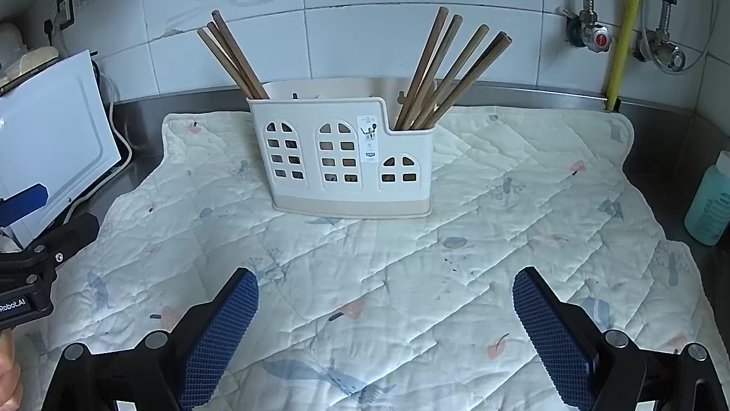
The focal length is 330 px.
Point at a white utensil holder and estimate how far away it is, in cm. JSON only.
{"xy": [334, 156], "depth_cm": 34.2}
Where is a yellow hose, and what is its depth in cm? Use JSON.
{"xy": [629, 32], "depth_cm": 33.9}
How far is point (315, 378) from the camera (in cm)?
21.5
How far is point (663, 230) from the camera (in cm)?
31.0
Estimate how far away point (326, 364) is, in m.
0.226
